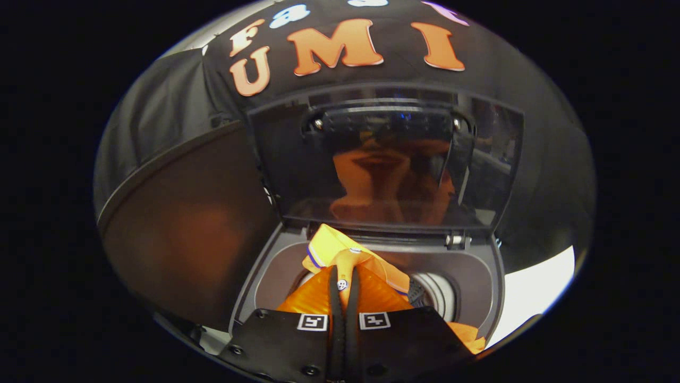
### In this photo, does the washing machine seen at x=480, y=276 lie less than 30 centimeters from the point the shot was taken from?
Yes

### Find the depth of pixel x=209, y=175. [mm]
175 millimeters

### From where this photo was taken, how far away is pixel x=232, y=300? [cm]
17.8 centimeters

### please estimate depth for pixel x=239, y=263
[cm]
21.6 centimeters

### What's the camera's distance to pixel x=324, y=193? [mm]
265 millimeters

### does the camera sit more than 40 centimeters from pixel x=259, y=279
No

